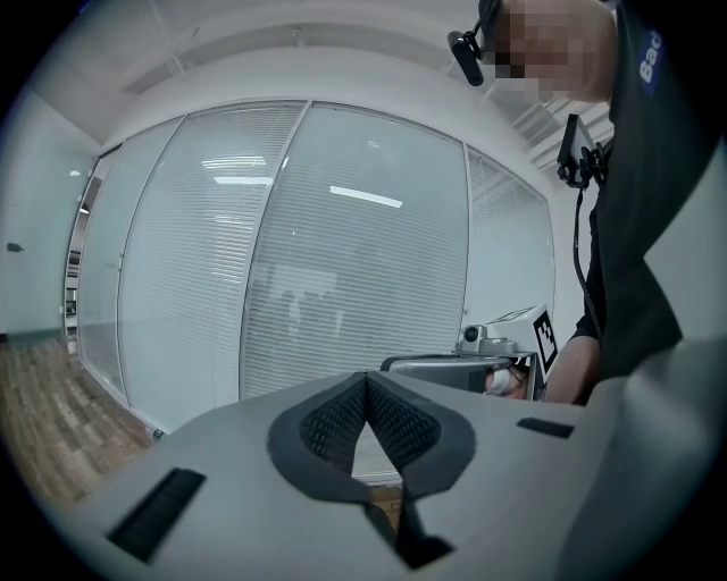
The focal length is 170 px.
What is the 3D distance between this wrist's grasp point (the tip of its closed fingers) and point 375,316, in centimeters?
71.9

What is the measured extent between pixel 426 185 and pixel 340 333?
959 millimetres

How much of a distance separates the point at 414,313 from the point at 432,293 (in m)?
0.150

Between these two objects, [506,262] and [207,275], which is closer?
[207,275]

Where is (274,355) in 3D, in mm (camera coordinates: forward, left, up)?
(742, 428, -320)

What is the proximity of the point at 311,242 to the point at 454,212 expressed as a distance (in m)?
0.842

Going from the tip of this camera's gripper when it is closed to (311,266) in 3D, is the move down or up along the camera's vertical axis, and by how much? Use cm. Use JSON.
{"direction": "up", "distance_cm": 16.3}

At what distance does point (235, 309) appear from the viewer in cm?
70.8

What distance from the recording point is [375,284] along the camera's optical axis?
827mm

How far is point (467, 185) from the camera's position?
938mm

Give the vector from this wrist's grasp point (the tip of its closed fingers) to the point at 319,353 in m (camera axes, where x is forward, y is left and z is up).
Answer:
(0.667, 0.215, -0.253)

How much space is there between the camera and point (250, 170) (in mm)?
732

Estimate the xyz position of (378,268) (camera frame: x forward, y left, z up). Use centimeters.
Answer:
(83.2, -7.6, 10.3)

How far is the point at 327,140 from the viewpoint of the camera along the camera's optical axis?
0.806 meters

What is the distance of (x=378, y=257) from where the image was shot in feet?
2.735

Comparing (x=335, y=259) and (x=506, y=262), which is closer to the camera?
(x=335, y=259)

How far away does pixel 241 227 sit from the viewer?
72.2cm

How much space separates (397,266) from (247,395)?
1.033 metres

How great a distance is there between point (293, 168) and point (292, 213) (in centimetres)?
27.9

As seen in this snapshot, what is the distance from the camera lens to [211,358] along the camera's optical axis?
0.686m

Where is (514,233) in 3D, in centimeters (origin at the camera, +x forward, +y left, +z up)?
(100.0, -111.9, 41.9)

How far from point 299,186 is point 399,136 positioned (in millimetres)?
731

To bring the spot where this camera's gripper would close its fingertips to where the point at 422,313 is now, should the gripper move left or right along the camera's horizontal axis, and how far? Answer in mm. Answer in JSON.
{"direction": "right", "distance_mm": 297}

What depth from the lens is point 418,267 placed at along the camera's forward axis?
0.865 m
